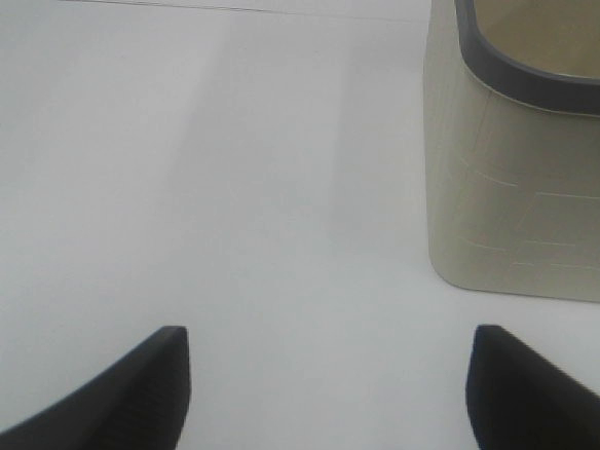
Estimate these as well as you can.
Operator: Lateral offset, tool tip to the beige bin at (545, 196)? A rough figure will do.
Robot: right by 13 cm
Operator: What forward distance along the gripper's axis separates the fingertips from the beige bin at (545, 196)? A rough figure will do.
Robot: 19 cm
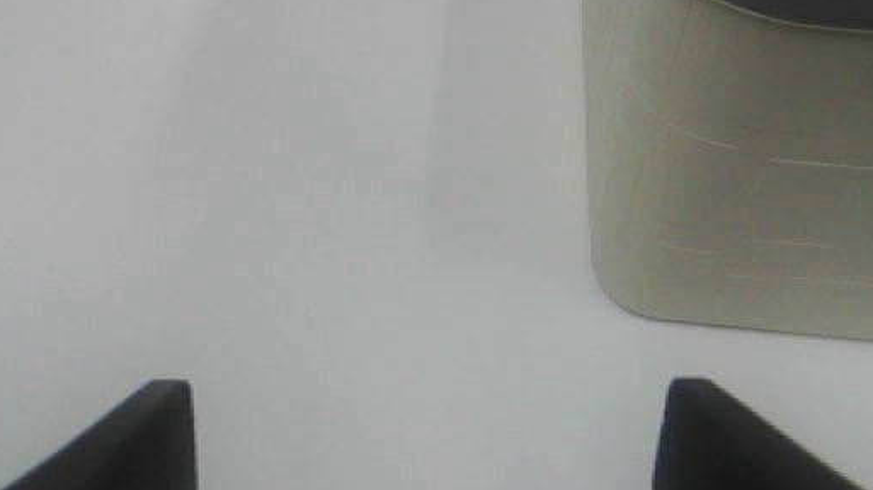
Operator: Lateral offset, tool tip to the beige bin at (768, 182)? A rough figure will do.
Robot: right by 13 cm
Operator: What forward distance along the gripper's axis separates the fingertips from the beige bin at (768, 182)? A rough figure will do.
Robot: 20 cm
